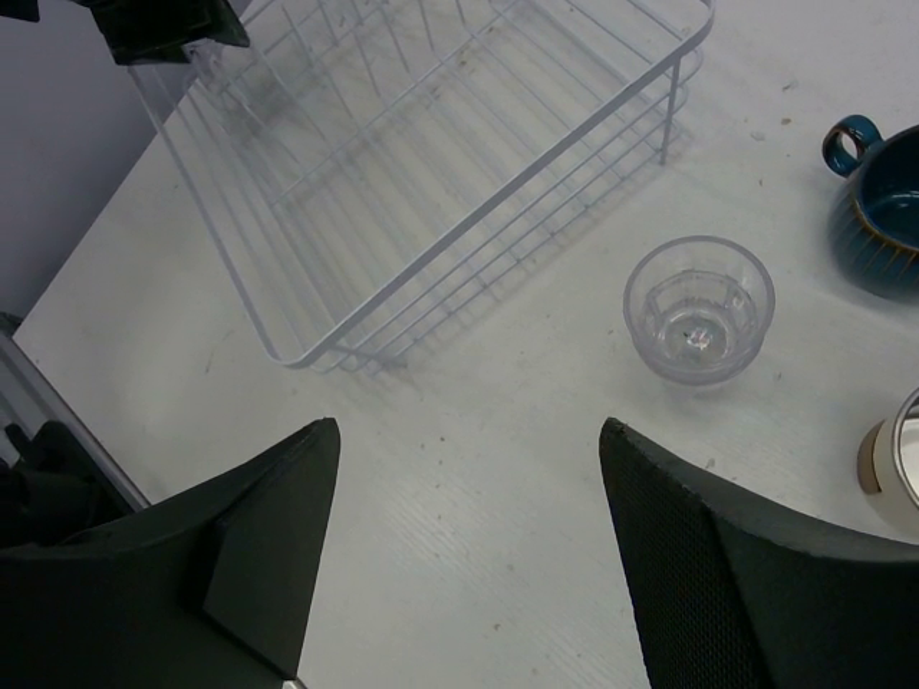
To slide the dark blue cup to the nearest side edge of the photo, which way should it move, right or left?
right
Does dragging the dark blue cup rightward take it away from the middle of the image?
yes
